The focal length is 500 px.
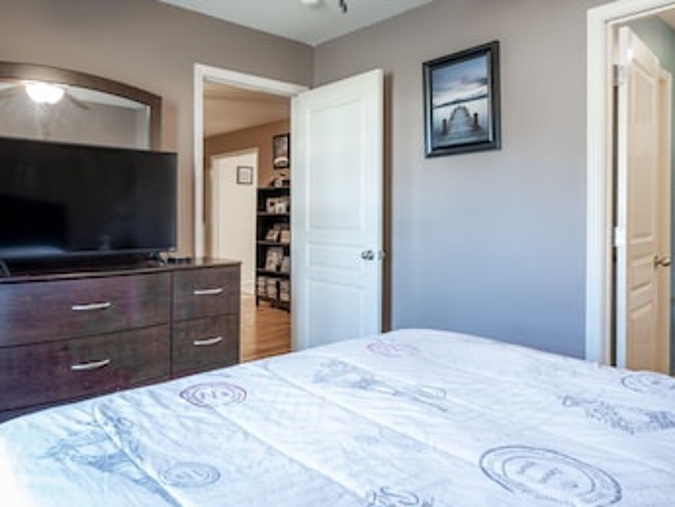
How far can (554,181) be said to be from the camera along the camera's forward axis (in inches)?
101

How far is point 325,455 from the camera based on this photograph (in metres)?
0.90

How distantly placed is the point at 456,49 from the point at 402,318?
65.5 inches

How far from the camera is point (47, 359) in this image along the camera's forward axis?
1978 mm

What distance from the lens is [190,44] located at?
296 centimetres

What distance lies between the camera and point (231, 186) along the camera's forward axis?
7.48m

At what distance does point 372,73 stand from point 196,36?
114 cm

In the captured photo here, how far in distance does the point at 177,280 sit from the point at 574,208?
1.95m

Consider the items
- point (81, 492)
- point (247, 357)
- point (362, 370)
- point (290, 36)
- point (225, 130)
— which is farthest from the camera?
point (225, 130)

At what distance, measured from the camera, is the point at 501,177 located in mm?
2758

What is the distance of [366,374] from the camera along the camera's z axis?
4.46ft

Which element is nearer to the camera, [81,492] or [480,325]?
[81,492]

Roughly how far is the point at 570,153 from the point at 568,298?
0.70 m

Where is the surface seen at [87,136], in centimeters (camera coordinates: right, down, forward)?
(-133, -62, 247)

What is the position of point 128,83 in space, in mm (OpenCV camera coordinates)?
(-1217, -986, 2704)

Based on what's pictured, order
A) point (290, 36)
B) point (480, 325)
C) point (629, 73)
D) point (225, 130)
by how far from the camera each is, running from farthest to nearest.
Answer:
1. point (225, 130)
2. point (290, 36)
3. point (480, 325)
4. point (629, 73)

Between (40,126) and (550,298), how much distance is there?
8.79ft

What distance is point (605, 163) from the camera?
95.0 inches

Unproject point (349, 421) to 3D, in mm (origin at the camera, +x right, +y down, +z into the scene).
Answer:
(17, 336, 1046)

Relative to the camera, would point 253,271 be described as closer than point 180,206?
No

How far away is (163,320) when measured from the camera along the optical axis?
7.68ft

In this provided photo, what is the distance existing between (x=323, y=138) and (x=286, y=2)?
2.95 feet

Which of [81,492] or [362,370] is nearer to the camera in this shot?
[81,492]
